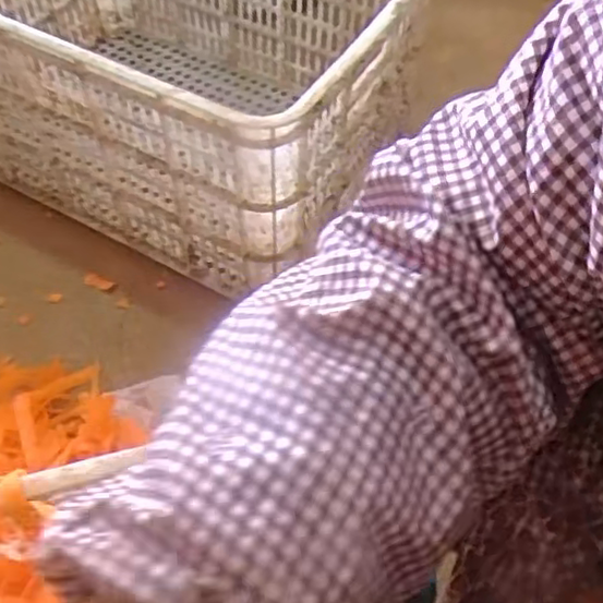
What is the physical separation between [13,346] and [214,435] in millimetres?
684

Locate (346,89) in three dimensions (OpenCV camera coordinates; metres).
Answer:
(0.046, -0.216, 0.718)

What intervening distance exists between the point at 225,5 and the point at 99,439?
0.644 meters

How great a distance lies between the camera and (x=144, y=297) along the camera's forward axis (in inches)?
35.73

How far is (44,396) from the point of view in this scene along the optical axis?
2.627ft

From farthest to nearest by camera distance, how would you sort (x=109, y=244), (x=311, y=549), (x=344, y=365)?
(x=109, y=244), (x=344, y=365), (x=311, y=549)

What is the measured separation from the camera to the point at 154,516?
223 millimetres

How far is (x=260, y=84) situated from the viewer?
3.562 feet

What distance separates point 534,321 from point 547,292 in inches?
0.75

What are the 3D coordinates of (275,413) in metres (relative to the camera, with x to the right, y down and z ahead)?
(-0.009, 0.037, 0.246)

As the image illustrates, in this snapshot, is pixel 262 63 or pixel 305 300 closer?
pixel 305 300

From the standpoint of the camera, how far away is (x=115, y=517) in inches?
9.12

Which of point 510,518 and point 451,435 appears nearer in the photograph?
point 451,435

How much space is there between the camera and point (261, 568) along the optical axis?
0.710 ft

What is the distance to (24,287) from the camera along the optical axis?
89.3 cm

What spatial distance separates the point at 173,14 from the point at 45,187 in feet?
1.139

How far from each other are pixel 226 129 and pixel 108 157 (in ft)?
0.720

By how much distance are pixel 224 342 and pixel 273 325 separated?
0.023m

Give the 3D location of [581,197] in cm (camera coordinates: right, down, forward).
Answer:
(9.6, -3.6, 24.2)

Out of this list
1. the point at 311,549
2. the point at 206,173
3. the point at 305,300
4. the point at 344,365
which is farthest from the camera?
the point at 206,173

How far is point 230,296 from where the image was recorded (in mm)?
906

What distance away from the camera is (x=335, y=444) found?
0.240 m
